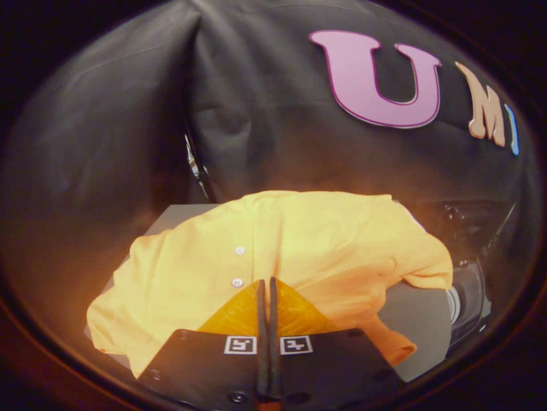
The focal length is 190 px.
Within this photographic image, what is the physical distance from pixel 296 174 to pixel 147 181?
418 millimetres

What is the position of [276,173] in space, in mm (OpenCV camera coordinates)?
(9, -109, 542)

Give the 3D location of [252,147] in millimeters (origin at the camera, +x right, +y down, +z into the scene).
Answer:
(-60, -188, 503)

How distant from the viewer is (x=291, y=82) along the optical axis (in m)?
0.362

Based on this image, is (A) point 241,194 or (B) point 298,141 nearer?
(B) point 298,141

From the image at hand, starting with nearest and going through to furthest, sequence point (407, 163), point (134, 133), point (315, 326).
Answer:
point (315, 326) < point (134, 133) < point (407, 163)

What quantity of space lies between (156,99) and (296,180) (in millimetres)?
482

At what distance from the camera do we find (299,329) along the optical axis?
0.252ft

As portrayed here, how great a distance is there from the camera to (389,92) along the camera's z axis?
311 millimetres

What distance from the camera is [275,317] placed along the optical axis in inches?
3.49

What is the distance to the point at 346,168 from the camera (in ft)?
1.595

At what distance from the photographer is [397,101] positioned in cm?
31.9

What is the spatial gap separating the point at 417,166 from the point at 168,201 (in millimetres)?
744

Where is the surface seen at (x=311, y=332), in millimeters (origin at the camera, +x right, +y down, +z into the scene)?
(20, 74, 73)

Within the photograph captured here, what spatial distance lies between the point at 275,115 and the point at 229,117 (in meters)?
0.124

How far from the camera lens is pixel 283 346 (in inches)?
2.22

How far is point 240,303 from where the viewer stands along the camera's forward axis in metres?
0.104

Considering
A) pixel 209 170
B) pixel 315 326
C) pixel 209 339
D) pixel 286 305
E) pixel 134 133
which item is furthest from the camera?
pixel 209 170

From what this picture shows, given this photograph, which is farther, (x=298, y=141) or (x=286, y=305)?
(x=298, y=141)

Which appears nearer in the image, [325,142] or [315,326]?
[315,326]

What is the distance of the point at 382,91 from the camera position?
0.313m

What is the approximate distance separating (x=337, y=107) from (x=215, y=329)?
506mm

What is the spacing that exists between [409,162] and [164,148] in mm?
686
